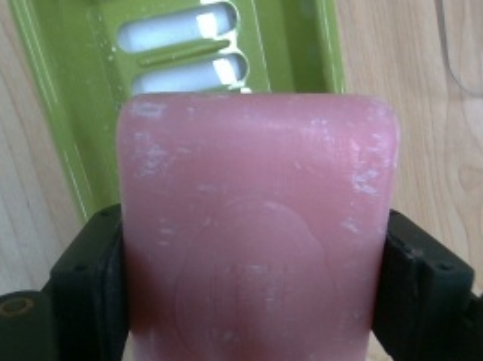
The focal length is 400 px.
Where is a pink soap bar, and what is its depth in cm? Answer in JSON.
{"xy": [256, 171], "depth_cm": 6.6}
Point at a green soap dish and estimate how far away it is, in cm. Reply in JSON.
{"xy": [114, 50], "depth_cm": 13.6}
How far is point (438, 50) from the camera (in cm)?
16.4
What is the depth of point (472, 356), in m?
0.068
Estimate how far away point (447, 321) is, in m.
0.070
